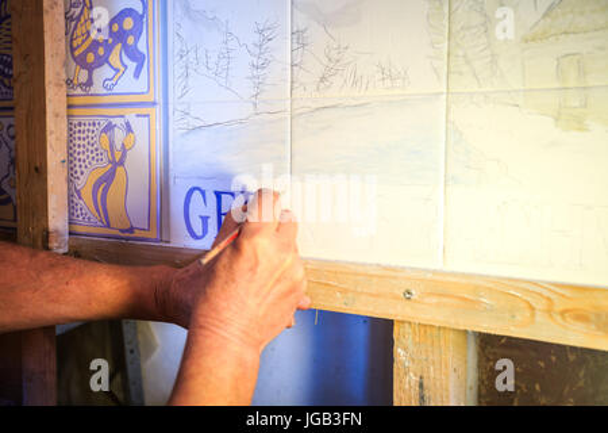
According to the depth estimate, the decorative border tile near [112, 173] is 610 mm from the camera.
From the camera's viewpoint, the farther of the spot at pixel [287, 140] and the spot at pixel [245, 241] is the spot at pixel [287, 140].
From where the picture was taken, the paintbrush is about 460 mm away.
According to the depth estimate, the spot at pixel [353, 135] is 514 mm from the camera.
